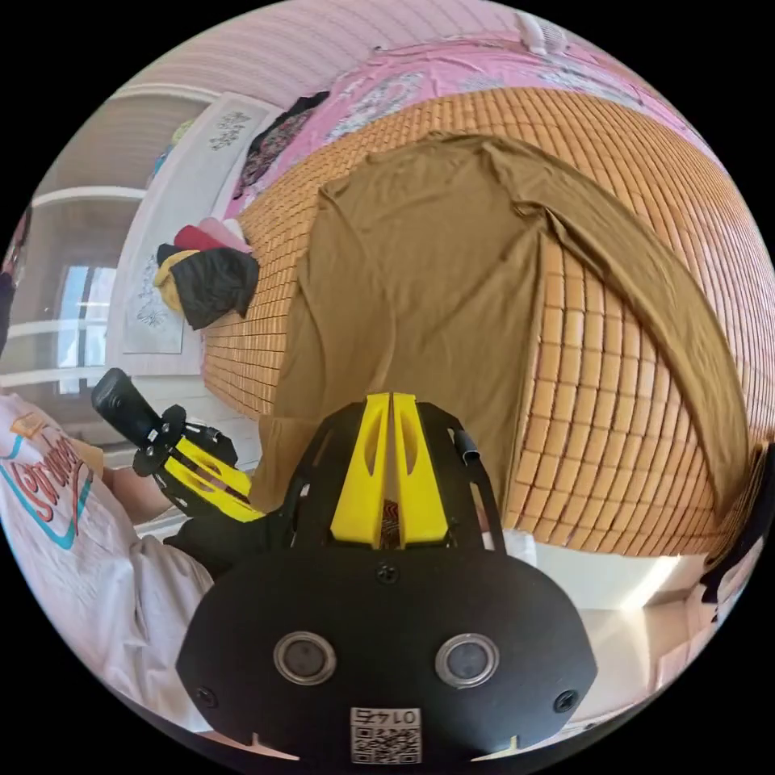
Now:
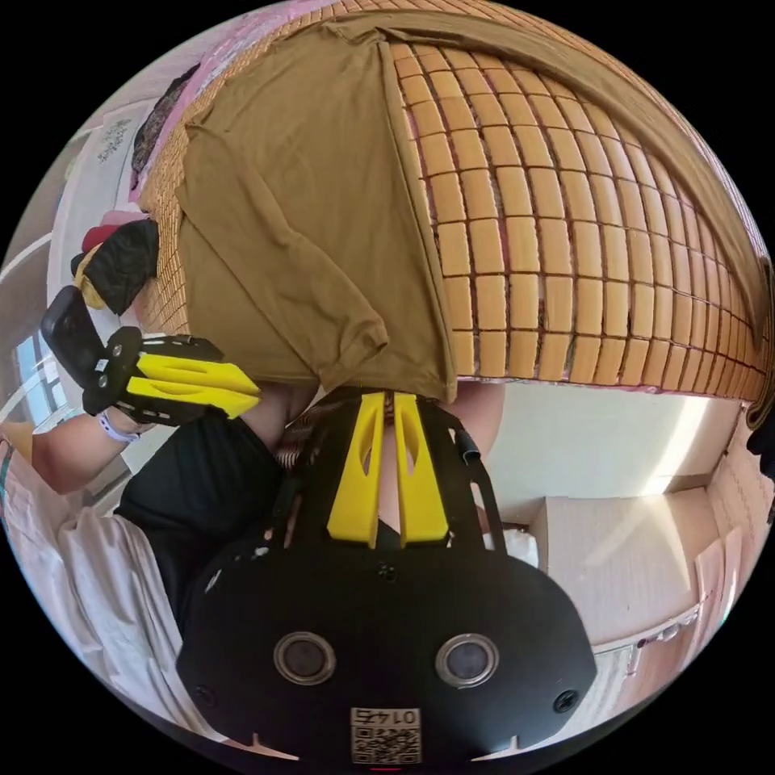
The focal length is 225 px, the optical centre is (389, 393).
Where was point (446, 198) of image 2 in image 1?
[543, 397]
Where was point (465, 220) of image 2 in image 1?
[549, 418]
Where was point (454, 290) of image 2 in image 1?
[527, 458]
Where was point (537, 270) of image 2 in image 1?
[579, 458]
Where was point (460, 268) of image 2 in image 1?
[536, 447]
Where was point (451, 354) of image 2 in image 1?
[513, 496]
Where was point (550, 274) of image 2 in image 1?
[586, 462]
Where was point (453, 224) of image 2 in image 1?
[541, 418]
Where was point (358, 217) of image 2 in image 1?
[480, 388]
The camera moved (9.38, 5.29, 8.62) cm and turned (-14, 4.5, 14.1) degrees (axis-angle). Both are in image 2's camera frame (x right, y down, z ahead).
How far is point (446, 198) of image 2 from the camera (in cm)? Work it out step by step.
In image 1: (543, 397)
Lens distortion: too large to triangulate
Depth ≈ 11.6 cm
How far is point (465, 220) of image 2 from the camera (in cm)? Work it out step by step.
In image 1: (549, 418)
Lens distortion: too large to triangulate
Depth ≈ 12.0 cm
